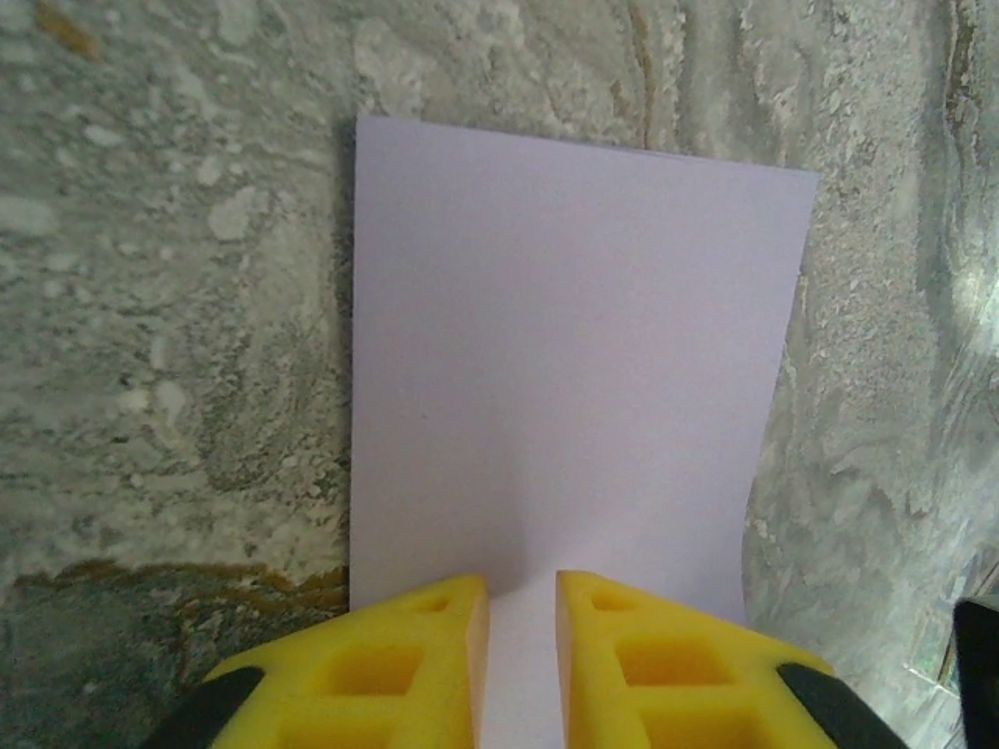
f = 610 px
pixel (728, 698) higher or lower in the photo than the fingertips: lower
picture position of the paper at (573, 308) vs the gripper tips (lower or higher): higher
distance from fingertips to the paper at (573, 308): 4.6 centimeters
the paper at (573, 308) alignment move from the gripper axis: right 0.8 centimeters / up 4.3 centimeters
